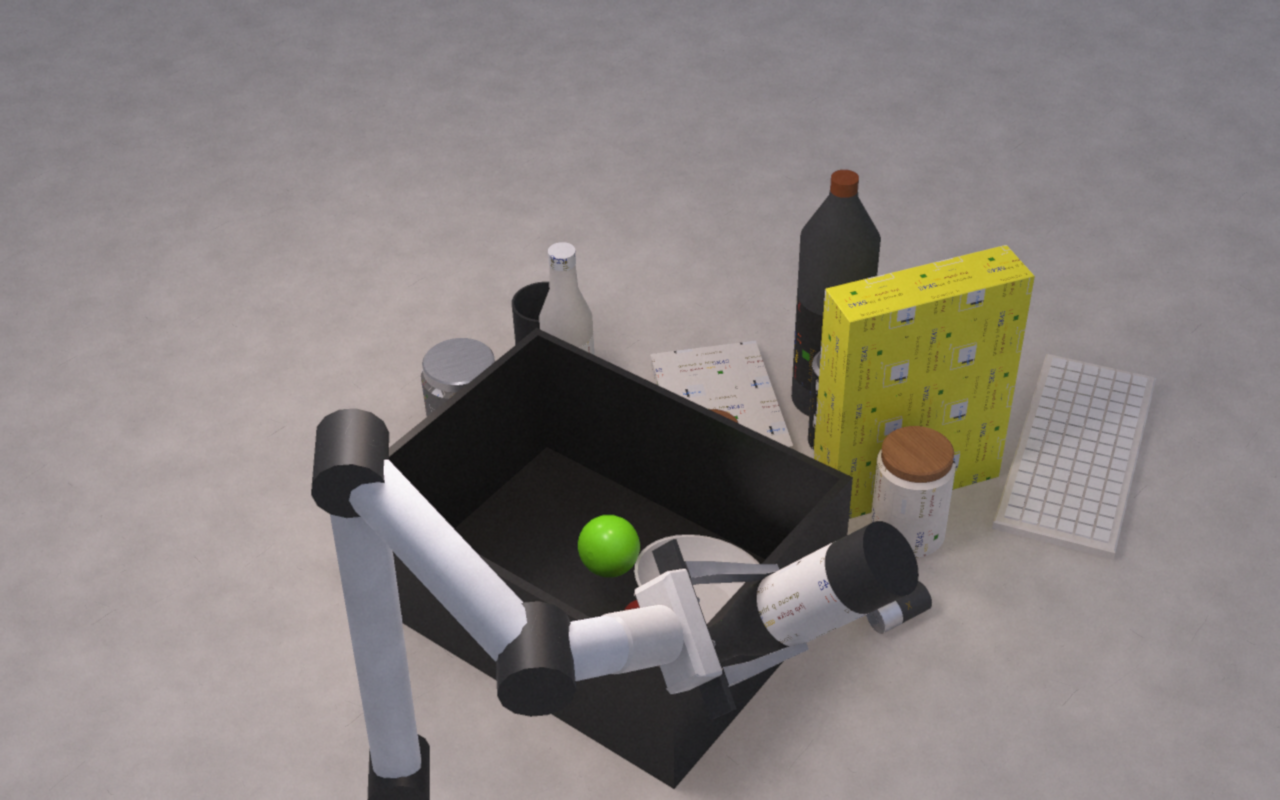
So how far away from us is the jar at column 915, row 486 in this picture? ~1.65 m
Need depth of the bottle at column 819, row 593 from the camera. ~1.22 m
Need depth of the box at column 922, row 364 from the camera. ~1.65 m
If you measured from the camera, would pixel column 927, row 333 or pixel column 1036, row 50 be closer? pixel column 927, row 333
